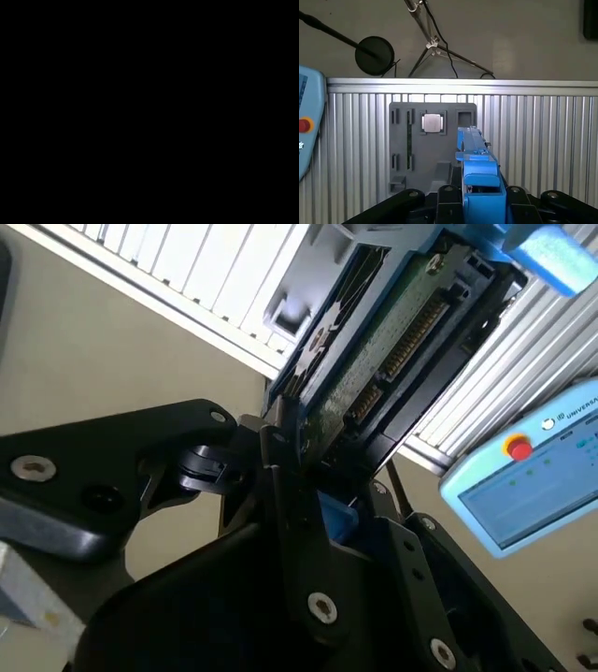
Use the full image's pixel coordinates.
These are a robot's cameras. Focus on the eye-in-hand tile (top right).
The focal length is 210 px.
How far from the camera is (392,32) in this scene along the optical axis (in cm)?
130.7

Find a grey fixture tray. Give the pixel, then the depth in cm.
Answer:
(399, 138), 50.0 cm

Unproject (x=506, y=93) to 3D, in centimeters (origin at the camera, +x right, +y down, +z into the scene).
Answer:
(14.0, -4.4, 50.5)

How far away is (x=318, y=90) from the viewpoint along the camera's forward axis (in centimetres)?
47.8

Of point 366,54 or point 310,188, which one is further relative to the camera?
point 366,54

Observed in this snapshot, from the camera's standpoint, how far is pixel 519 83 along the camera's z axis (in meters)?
0.495

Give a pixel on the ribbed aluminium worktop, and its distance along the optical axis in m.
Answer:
(563, 138), 0.502 m

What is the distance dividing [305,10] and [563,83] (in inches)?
60.62

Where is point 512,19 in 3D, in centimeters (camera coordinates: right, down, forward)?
(39.7, -57.7, 128.8)

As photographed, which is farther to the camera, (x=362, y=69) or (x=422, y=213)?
(x=362, y=69)

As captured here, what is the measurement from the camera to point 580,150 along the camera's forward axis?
50.0 centimetres

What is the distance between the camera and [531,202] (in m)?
0.115

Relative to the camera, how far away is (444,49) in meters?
0.996

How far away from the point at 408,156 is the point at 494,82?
26.5 centimetres

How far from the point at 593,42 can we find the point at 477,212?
1536 mm

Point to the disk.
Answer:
(476, 175)

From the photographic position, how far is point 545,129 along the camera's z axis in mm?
505

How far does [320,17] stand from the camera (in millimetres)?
1323

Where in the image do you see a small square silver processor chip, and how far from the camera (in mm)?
(432,122), 489 mm

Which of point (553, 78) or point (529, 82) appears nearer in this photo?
point (529, 82)

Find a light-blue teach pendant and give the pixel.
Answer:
(300,132)

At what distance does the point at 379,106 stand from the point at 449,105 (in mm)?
168
